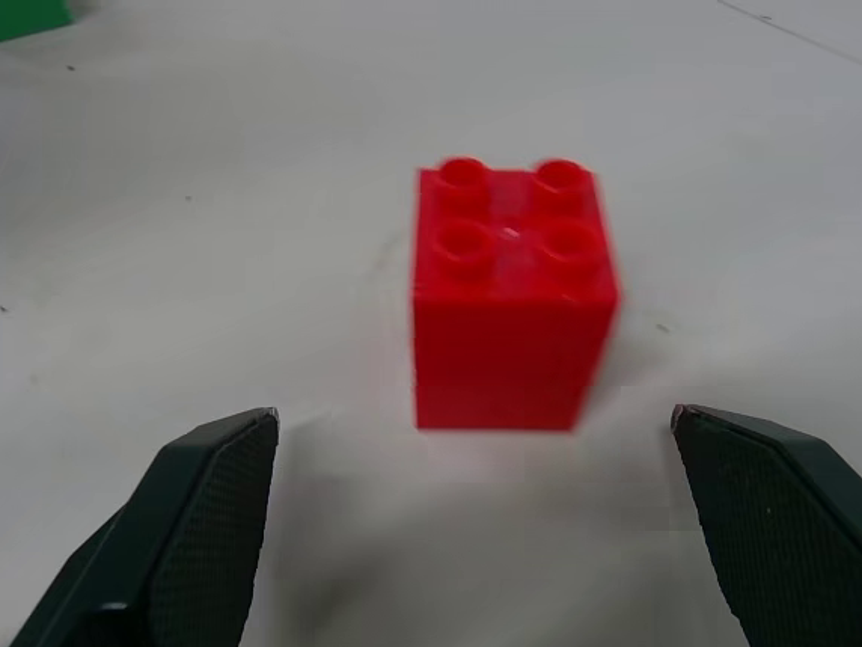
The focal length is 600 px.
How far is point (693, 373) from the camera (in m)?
0.11
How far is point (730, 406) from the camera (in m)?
0.10
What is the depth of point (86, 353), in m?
0.11
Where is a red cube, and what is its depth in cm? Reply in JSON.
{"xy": [513, 287], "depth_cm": 8.2}
